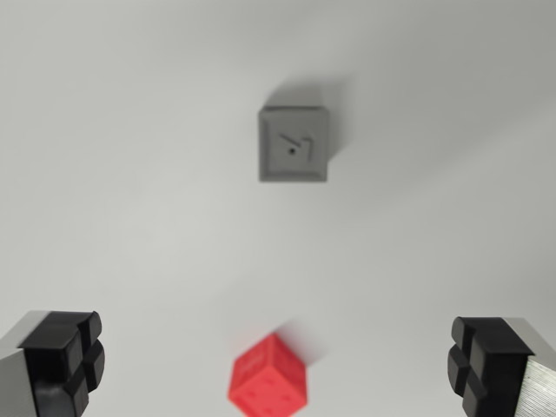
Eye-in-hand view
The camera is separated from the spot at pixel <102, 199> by 40.9 centimeters.
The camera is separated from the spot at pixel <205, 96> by 37.9 centimeters.
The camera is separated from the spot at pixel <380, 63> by 36.8 centimeters.
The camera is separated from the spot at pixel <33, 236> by 42.1 centimeters.
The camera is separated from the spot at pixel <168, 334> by 44.9 centimeters.
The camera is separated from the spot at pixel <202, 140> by 39.0 centimeters.
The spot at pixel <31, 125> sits 39.0 centimeters from the camera.
